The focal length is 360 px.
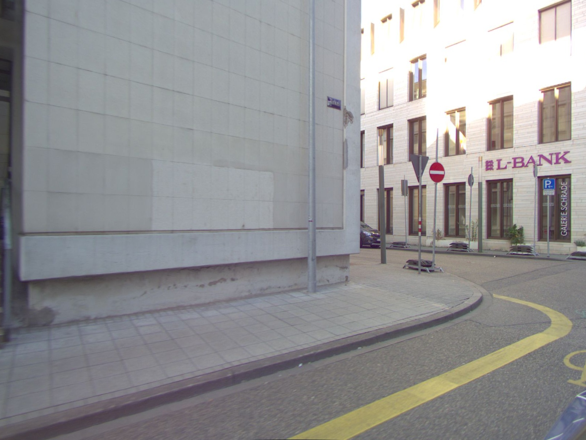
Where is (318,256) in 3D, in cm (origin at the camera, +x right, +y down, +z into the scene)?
(52, 71, 737)

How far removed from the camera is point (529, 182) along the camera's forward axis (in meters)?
17.5

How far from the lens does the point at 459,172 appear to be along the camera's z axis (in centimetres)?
2022

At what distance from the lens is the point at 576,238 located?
16.1 m

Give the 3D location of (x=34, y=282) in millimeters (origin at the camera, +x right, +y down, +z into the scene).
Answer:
(-3111, 723, 4428)

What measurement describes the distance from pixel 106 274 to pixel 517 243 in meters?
18.5

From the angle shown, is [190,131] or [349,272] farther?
[349,272]

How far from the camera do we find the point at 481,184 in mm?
19232

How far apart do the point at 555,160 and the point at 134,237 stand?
18.7 metres

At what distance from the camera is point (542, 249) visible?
17.1 metres

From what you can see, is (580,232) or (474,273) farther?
(580,232)

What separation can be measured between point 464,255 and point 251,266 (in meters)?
12.2

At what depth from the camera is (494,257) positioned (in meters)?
14.4

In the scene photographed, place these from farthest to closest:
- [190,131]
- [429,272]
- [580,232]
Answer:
[580,232] → [429,272] → [190,131]

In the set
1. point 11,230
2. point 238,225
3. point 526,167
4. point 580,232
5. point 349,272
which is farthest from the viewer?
point 526,167

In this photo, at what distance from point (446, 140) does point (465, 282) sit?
14.5 metres

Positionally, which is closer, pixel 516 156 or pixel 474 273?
pixel 474 273

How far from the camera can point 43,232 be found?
4390mm

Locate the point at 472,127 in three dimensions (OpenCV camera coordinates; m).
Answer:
(9.77, -4.85, 19.64)

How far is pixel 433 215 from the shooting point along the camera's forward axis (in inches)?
847

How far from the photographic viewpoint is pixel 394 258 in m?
14.1

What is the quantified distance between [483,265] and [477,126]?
34.7 ft

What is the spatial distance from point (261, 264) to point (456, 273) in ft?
21.1
